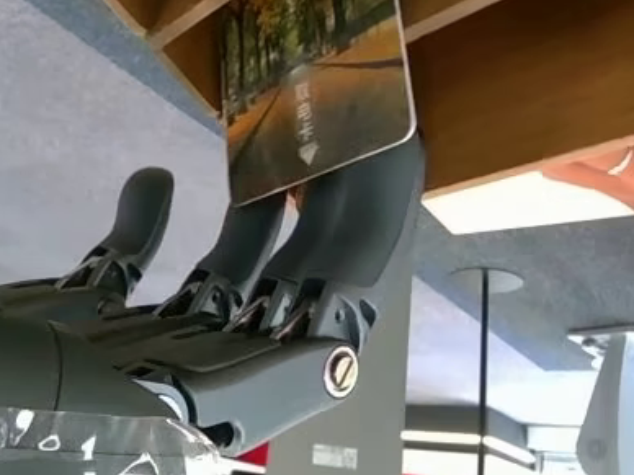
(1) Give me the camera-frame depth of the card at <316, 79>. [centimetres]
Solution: 15.3 cm
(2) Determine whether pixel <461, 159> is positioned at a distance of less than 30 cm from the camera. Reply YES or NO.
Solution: YES
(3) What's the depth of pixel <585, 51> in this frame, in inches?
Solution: 5.6 in
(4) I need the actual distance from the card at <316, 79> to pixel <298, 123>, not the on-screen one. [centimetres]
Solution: 1.0 cm
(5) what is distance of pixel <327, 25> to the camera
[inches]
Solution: 6.0 in
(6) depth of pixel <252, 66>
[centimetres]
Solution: 16.9 cm
